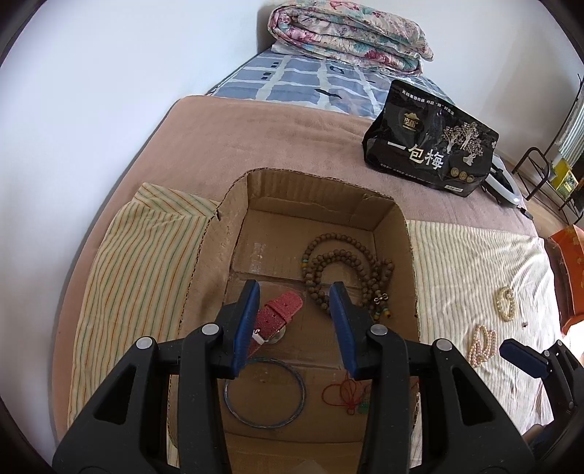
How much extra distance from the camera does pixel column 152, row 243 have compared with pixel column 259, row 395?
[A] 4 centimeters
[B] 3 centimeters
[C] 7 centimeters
[C] 7 centimeters
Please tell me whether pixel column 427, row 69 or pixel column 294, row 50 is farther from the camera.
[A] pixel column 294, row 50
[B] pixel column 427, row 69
[B] pixel column 427, row 69
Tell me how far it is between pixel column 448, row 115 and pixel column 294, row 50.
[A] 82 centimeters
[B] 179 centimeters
[A] 82 centimeters
